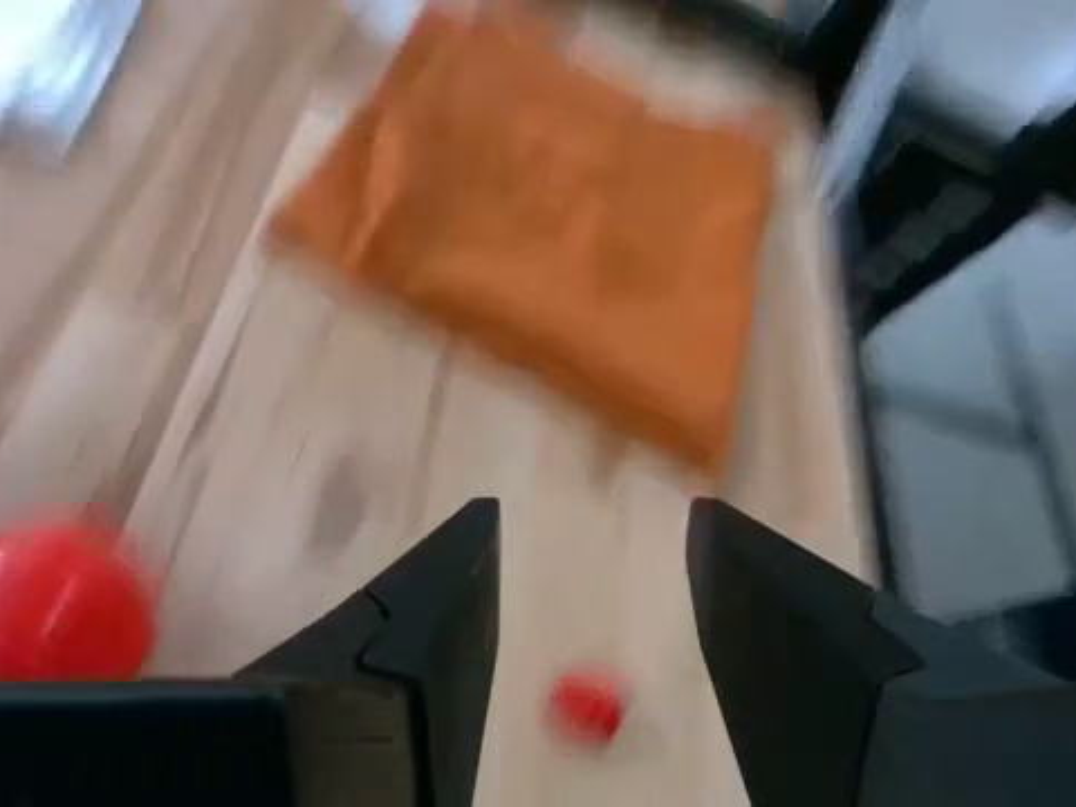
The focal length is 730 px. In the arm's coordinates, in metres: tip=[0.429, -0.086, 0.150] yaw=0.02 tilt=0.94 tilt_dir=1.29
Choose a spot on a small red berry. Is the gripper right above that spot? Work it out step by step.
Small red berry: pixel (588, 709)
Going straight down, the gripper lands at: (390, 700)
Offset right in the image ~ 0.067 m
Offset up in the image ~ 0.000 m
Image right, in the arm's axes = (cos(yaw), sin(yaw)) = (cos(0.02), sin(0.02)) = (1.000, 0.020)
Image up, in the arm's axes = (-sin(yaw), cos(yaw)) = (-0.020, 1.000)
Move = offset right * image right + offset up * image up = 0.067 * (1.000, 0.020) + 0.000 * (-0.020, 1.000) = (0.067, 0.001) m
Target = tip + move = (0.429, -0.086) + (0.067, 0.001) = (0.496, -0.085) m
Distance to move = sqrt(0.067**2 + 0.001**2) = 0.067 m
Lined up (within 0.02 m)? 0.067 >= 0.02, so no
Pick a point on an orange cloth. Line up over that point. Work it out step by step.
Orange cloth: pixel (561, 227)
Going straight down, the gripper lands at: (390, 700)
Offset right in the image ~ 0.062 m
Offset up in the image ~ 0.227 m
Image right, in the arm's axes = (cos(yaw), sin(yaw)) = (cos(0.02), sin(0.02)) = (1.000, 0.020)
Image up, in the arm's axes = (-sin(yaw), cos(yaw)) = (-0.020, 1.000)
Move = offset right * image right + offset up * image up = 0.062 * (1.000, 0.020) + 0.227 * (-0.020, 1.000) = (0.057, 0.228) m
Target = tip + move = (0.429, -0.086) + (0.057, 0.228) = (0.486, 0.142) m
Distance to move = sqrt(0.057**2 + 0.228**2) = 0.235 m
Already lined up (within 0.02 m)? 0.235 >= 0.02, so no
